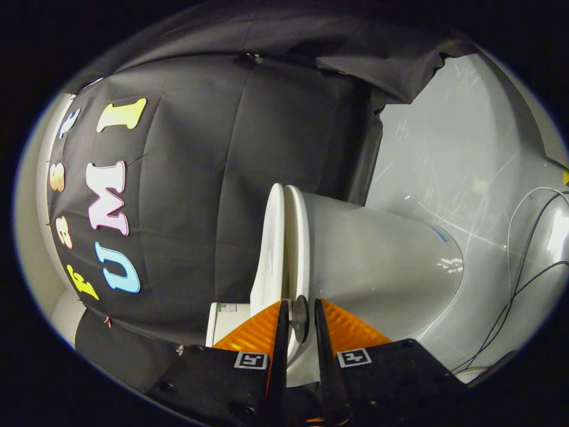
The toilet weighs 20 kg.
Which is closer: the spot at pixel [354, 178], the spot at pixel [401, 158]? The spot at pixel [401, 158].
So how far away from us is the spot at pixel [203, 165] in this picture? 24.6 inches.
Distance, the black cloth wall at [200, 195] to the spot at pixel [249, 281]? 18.0 inches.
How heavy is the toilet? The toilet weighs 20 kg.
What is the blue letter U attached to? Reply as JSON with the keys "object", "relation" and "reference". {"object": "blue letter U", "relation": "on", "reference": "black cloth"}
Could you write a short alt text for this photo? A gripper with orange fingers reaches toward a toilet beside a black cloth decorated with bright letters.
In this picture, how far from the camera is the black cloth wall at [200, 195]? 25.7 inches.
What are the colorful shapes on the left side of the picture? Colorful cutout letters
